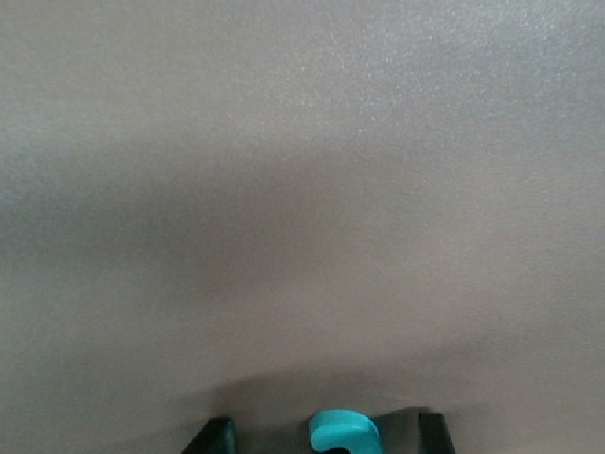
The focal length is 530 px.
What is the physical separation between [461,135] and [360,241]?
0.04 m

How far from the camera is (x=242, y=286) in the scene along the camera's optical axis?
0.482ft

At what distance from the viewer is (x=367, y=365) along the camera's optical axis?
151 mm

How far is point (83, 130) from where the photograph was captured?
13.9cm

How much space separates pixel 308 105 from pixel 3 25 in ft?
0.24

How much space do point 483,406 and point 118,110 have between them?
130 millimetres

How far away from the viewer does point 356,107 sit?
0.14 meters

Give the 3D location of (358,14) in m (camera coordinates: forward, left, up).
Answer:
(0.134, -0.014, 0.053)

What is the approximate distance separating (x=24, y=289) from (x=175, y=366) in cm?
4.4

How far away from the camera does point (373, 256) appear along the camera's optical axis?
14.5 centimetres

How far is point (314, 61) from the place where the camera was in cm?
13.6

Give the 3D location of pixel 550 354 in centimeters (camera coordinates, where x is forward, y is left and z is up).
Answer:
(15.1, -7.4, -3.8)

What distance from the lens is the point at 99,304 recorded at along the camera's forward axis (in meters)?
0.15

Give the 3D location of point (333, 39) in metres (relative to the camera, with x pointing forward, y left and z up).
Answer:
(0.135, -0.008, 0.047)

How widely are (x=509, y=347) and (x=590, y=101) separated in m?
0.07

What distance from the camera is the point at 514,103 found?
13.8 cm

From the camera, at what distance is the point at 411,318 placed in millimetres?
149

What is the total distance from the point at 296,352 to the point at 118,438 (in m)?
0.06
